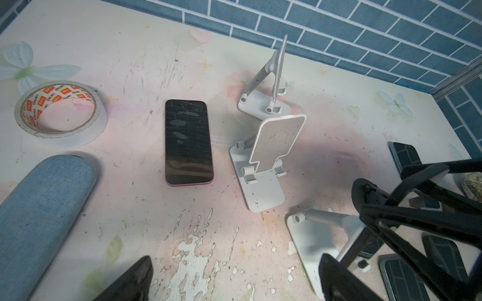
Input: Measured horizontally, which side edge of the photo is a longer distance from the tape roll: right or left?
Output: right
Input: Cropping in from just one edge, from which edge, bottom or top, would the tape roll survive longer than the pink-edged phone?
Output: bottom
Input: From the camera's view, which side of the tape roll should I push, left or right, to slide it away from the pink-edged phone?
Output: right
